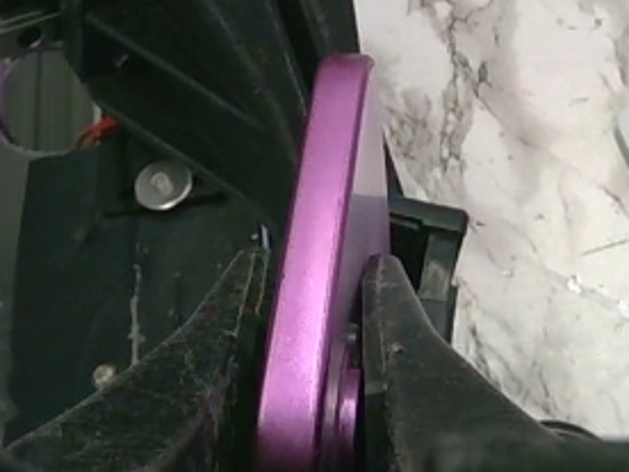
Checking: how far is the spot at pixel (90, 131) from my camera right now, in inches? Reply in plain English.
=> Approximately 19.3 inches.
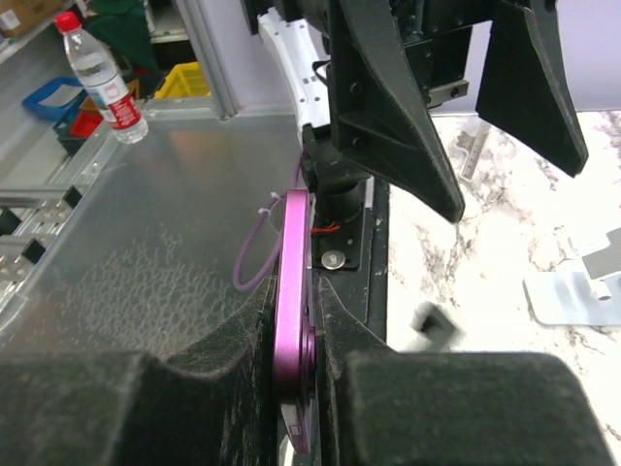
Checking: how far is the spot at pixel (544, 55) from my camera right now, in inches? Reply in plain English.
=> Approximately 7.0 inches.
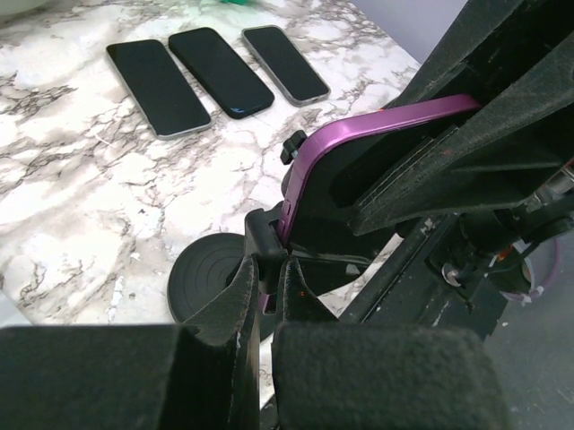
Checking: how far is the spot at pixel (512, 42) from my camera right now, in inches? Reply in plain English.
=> Approximately 4.5 inches.
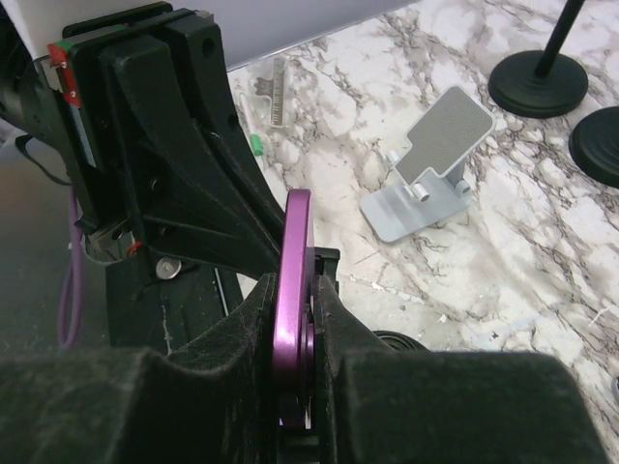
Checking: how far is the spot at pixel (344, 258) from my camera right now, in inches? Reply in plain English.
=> Approximately 16.0 inches.
